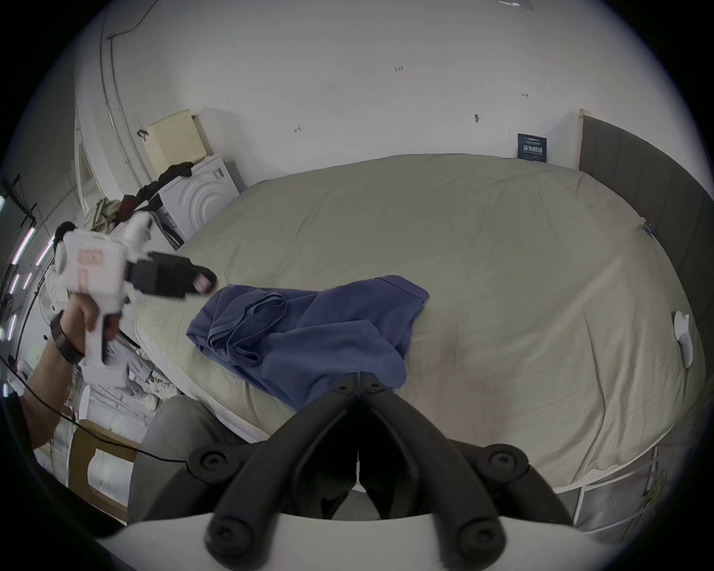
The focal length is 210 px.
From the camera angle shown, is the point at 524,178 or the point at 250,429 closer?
the point at 250,429

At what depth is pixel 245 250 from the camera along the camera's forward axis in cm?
55.3

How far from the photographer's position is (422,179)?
0.61 metres

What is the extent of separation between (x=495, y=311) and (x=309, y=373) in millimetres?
262

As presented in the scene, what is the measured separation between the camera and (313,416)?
6.9cm

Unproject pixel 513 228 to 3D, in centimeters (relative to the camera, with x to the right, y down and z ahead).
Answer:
(33.1, -12.3, 35.9)

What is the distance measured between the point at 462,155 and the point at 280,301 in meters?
0.98

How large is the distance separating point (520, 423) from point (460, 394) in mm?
84

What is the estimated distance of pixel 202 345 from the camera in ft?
1.05

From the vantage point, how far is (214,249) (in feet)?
2.09

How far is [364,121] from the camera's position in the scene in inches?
34.70

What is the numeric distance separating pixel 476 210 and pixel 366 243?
277 mm

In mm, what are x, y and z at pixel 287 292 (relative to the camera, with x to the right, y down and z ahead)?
(-119, 11, 347)

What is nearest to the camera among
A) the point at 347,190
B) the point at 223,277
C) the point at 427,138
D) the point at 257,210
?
the point at 223,277

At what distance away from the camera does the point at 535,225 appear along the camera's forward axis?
34.6 centimetres

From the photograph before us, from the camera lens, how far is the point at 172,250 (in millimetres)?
910

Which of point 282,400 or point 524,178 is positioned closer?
point 282,400

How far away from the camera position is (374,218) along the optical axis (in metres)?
0.49

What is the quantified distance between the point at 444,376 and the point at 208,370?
39.1 centimetres

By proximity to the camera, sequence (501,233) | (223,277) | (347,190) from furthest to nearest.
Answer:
1. (347,190)
2. (223,277)
3. (501,233)

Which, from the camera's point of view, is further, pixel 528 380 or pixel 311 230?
pixel 311 230

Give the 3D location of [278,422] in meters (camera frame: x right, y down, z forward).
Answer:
(-0.102, 0.178, 0.227)
